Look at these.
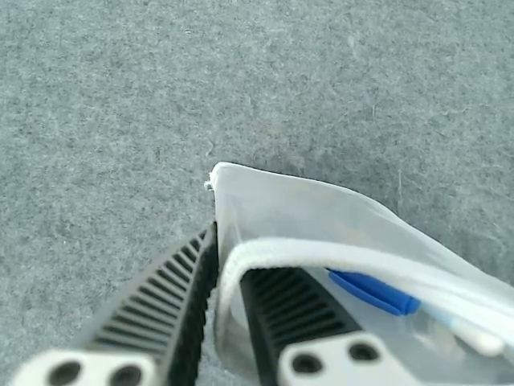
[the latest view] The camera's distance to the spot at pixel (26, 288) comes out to 10.4 in.
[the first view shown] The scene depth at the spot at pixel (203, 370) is 10.0 in.
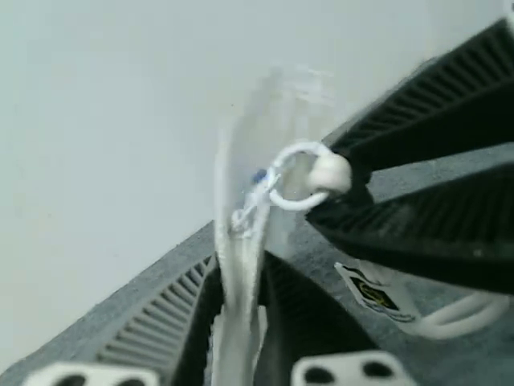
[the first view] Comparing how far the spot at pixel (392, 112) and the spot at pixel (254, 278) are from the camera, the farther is the spot at pixel (392, 112).
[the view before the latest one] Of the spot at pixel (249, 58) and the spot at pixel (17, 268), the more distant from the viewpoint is the spot at pixel (249, 58).
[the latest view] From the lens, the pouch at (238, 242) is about 4.9 in away.
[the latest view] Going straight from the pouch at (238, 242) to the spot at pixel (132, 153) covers 13.0 in.
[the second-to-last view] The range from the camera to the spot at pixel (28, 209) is 10.9 in.
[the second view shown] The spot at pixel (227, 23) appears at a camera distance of 16.8 in.
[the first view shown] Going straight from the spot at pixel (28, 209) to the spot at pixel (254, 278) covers 9.6 in.
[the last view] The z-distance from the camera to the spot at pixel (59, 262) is 17.0 in.
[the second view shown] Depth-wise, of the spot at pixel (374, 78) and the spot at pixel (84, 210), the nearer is the spot at pixel (84, 210).
